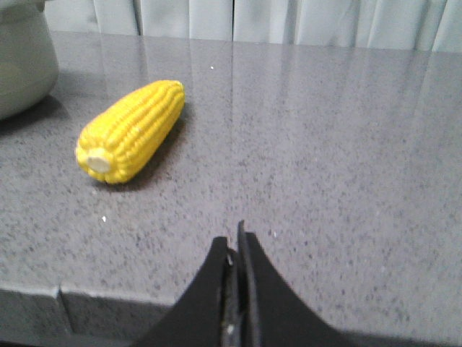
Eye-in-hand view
The width of the corn is 5.0cm.
